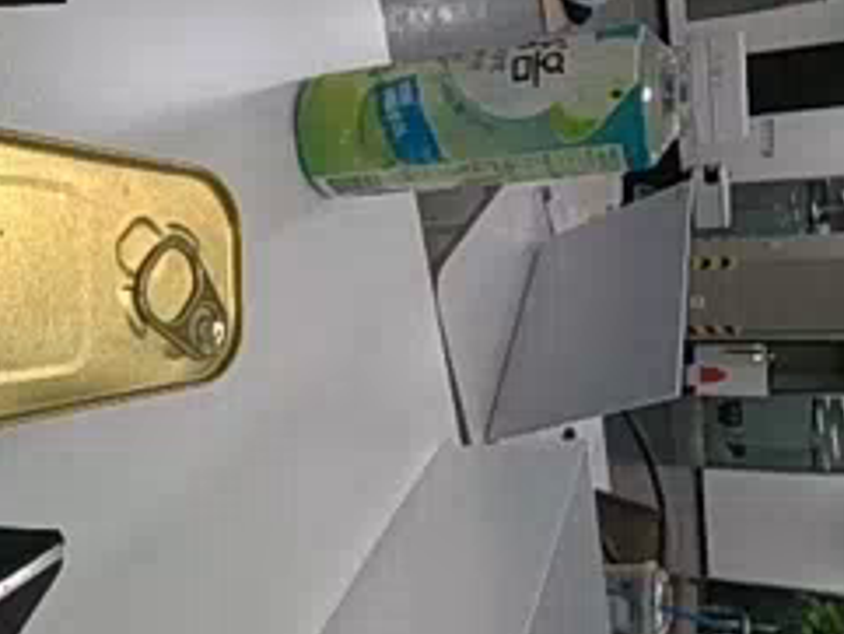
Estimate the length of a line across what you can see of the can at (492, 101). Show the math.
Real size ≈ 5.2 cm
Edges: (485, 50), (505, 181)
Size in pixels = √((505 - 485)² + (181 - 50)²) = 133 px
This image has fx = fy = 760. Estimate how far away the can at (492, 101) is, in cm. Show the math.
Distance = focal length × real size / size in pixels = 760 × 5.2 / 133 = 29.7 cm
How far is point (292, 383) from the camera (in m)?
0.321
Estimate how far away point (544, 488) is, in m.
0.397
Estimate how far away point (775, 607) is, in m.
10.368
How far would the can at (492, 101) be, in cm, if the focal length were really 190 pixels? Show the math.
Distance = focal length × real size / size in pixels = 190 × 5.2 / 133 = 7.4 cm
